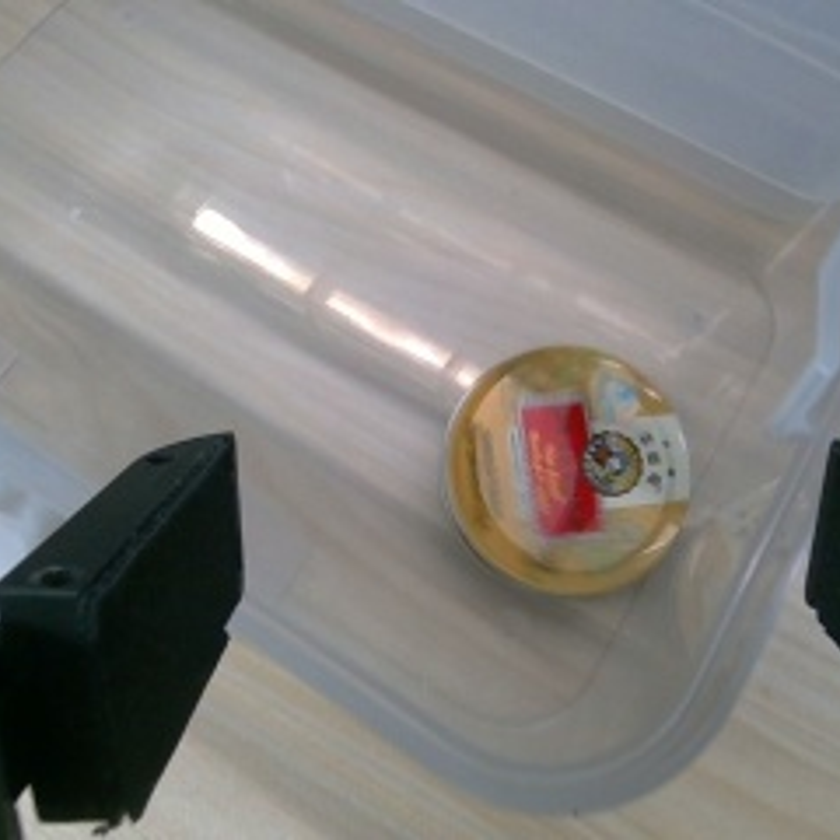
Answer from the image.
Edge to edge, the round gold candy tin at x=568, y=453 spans 69 millimeters.
